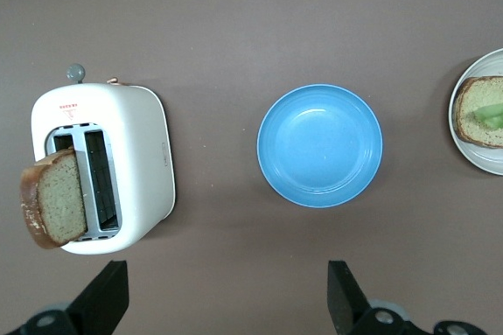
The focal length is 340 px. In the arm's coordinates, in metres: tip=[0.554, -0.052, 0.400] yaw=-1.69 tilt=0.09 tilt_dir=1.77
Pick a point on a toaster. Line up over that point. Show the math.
Toaster: pixel (112, 122)
Spot straight below the gripper: (265, 149)
Offset right in the image ~ -0.181 m
Offset up in the image ~ 0.057 m
Image right, in the arm's axes = (cos(yaw), sin(yaw)) = (cos(-1.69), sin(-1.69)) = (-0.119, -0.993)
Image up, in the arm's axes = (-sin(yaw), cos(yaw)) = (0.993, -0.119)
Move = offset right * image right + offset up * image up = -0.181 * (-0.119, -0.993) + 0.057 * (0.993, -0.119) = (0.078, 0.173) m
Target = tip + move = (0.554, -0.052) + (0.078, 0.173) = (0.632, 0.121) m
Length of the move = sqrt(0.078**2 + 0.173**2) = 0.190 m
Already lined up (within 0.02 m)? 0.190 >= 0.02, so no
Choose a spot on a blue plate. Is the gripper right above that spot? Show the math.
Blue plate: pixel (320, 133)
Spot straight below the gripper: (265, 149)
Offset right in the image ~ 0.090 m
Offset up in the image ~ 0.024 m
Image right, in the arm's axes = (cos(yaw), sin(yaw)) = (cos(-1.69), sin(-1.69)) = (-0.119, -0.993)
Image up, in the arm's axes = (-sin(yaw), cos(yaw)) = (0.993, -0.119)
Move = offset right * image right + offset up * image up = 0.090 * (-0.119, -0.993) + 0.024 * (0.993, -0.119) = (0.013, -0.092) m
Target = tip + move = (0.554, -0.052) + (0.013, -0.092) = (0.567, -0.144) m
Length of the move = sqrt(0.013**2 + (-0.092)**2) = 0.093 m
Lined up (within 0.02 m)? 0.093 >= 0.02, so no
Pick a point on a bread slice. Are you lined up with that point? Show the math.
Bread slice: pixel (50, 184)
Spot straight below the gripper: (265, 149)
Offset right in the image ~ -0.231 m
Offset up in the image ~ -0.007 m
Image right, in the arm's axes = (cos(yaw), sin(yaw)) = (cos(-1.69), sin(-1.69)) = (-0.119, -0.993)
Image up, in the arm's axes = (-sin(yaw), cos(yaw)) = (0.993, -0.119)
Move = offset right * image right + offset up * image up = -0.231 * (-0.119, -0.993) + (-0.007) * (0.993, -0.119) = (0.021, 0.230) m
Target = tip + move = (0.554, -0.052) + (0.021, 0.230) = (0.575, 0.178) m
Length of the move = sqrt(0.021**2 + 0.230**2) = 0.231 m
Lined up (within 0.02 m)? 0.231 >= 0.02, so no
